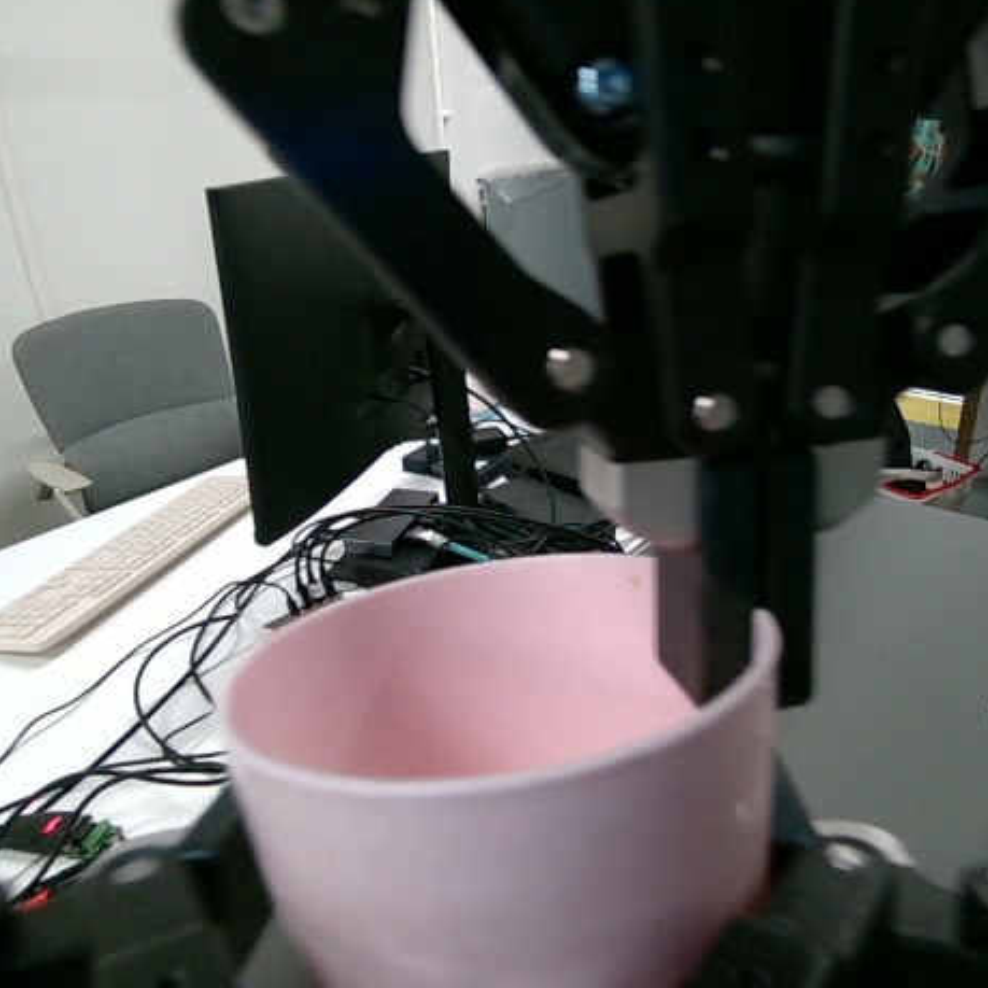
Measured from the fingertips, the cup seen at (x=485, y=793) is 85 millimeters away.
